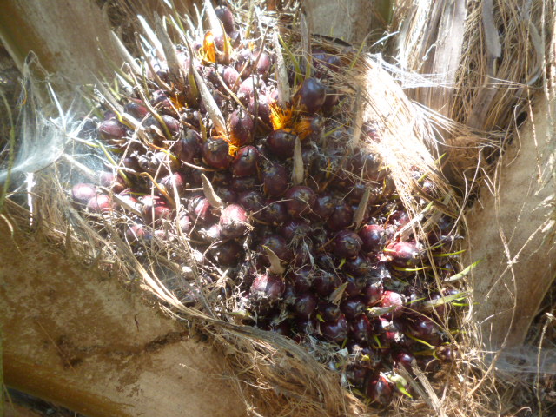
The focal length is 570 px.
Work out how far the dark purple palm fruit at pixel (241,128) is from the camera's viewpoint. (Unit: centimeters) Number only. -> 58.7
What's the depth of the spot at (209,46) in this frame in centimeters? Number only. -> 63.5
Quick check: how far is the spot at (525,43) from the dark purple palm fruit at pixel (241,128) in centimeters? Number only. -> 31.6
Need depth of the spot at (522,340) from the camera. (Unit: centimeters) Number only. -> 67.4
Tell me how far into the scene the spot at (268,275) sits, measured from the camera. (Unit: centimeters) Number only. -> 57.2
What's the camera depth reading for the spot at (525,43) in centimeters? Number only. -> 61.0
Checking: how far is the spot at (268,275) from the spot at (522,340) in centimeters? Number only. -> 32.5
